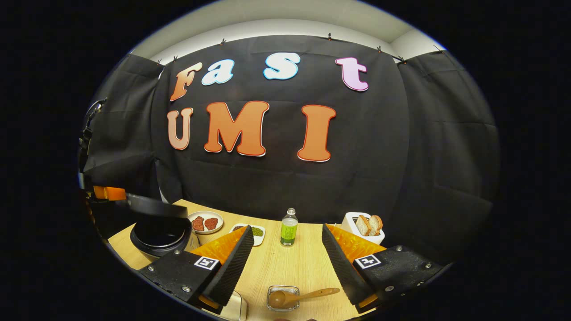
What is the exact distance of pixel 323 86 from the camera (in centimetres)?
63.0

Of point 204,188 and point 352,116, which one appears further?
point 204,188

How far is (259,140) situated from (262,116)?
140mm

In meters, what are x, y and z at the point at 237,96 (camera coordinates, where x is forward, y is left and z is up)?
(0.667, 0.269, 0.412)

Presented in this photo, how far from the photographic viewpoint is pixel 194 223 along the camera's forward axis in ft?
1.787

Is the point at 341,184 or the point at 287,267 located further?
the point at 341,184

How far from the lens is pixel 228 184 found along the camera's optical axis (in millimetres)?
759

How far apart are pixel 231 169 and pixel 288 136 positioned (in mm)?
370

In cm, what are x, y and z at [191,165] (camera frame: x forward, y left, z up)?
(76.8, 60.6, -1.4)

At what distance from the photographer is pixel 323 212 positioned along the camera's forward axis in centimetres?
73.4

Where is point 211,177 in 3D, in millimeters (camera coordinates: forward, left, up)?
(764, 445, -94)

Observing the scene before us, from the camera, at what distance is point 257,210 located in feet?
2.522

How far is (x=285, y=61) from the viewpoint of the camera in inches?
24.26

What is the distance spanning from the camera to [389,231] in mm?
649

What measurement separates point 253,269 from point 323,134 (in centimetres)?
71.9

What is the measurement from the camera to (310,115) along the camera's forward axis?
659mm

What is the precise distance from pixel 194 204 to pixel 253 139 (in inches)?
25.37

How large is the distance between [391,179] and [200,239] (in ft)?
3.462

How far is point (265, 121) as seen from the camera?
26.77 inches

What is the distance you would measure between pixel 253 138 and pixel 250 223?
49.6 cm

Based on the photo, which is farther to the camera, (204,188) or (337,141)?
(204,188)
